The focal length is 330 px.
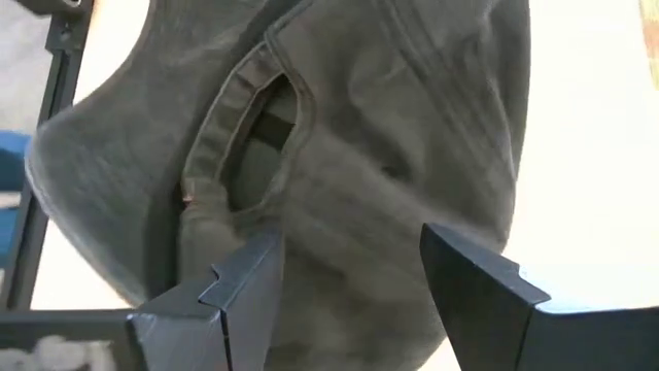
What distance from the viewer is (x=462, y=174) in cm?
12.7

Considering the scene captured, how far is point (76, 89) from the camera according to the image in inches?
8.04

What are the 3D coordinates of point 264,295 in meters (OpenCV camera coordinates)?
(-0.015, 0.025, 0.078)

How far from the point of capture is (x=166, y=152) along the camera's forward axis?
153mm

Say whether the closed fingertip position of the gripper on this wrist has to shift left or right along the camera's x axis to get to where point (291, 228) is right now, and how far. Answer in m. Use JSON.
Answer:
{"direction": "left", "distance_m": 0.025}

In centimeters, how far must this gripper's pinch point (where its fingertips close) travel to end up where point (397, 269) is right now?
2.7

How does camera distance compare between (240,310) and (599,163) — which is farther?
(599,163)

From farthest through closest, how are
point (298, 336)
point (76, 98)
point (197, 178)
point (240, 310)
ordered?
point (76, 98) > point (197, 178) > point (298, 336) > point (240, 310)

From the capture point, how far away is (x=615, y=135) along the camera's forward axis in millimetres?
162

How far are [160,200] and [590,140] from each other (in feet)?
0.67

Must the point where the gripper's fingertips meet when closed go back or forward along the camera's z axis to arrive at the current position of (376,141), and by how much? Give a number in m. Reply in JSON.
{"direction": "forward", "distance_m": 0.022}

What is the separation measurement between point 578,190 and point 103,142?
0.725ft

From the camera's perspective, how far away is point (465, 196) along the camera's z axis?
0.13 meters

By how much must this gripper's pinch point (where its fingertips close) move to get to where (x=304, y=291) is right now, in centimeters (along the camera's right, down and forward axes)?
(-1.9, 2.1, 1.8)

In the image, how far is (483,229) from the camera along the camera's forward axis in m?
0.13

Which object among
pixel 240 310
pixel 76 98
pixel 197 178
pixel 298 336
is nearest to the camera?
pixel 240 310

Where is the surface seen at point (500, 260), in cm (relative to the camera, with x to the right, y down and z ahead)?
(4.1, 1.7, 7.8)

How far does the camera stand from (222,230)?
0.13 m

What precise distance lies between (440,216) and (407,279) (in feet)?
0.09

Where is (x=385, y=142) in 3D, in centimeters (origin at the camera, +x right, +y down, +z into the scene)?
(2.3, -1.7, 13.1)

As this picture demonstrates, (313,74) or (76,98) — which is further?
(76,98)

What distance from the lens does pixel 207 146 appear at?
0.494 feet

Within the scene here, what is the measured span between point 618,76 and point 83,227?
0.838 ft

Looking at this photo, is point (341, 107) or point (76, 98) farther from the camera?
point (76, 98)

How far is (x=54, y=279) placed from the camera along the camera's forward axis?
0.18m

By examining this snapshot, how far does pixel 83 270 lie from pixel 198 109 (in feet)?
0.36

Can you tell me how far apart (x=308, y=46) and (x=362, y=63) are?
0.080 feet
